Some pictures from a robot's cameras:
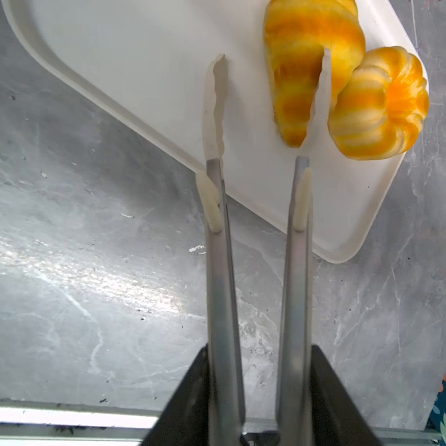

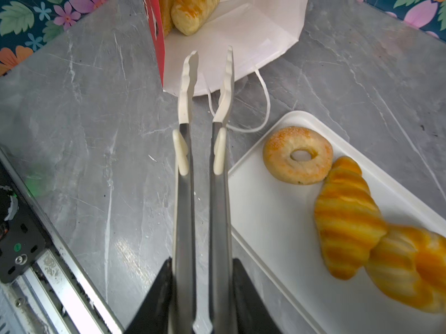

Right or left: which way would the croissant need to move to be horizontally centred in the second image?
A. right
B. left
B
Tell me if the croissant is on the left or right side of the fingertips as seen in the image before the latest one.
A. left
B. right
B
